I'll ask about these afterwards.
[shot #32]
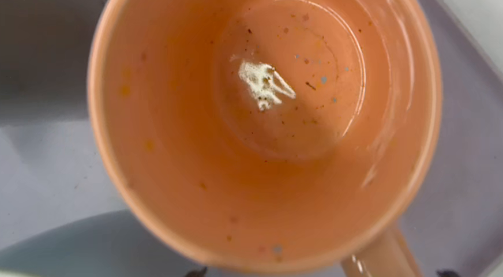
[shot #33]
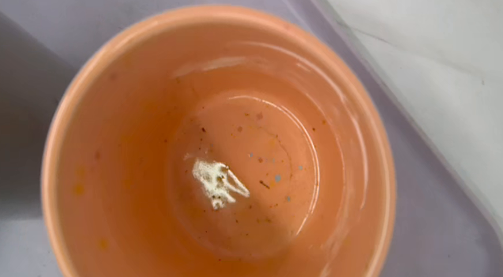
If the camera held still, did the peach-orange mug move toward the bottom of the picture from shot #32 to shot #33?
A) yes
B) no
A
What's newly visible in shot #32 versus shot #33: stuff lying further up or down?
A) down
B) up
A
